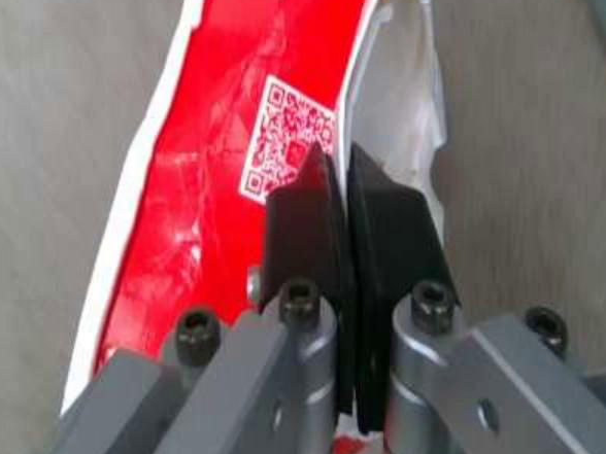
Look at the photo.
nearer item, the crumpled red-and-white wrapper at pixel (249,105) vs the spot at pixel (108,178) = crumpled red-and-white wrapper at pixel (249,105)
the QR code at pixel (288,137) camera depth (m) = 0.15
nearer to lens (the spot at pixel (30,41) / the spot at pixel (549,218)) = spot at pixel (30,41)
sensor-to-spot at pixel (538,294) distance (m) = 0.28
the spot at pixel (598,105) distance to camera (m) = 0.28
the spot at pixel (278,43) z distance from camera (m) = 0.15
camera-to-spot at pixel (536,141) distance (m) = 0.29
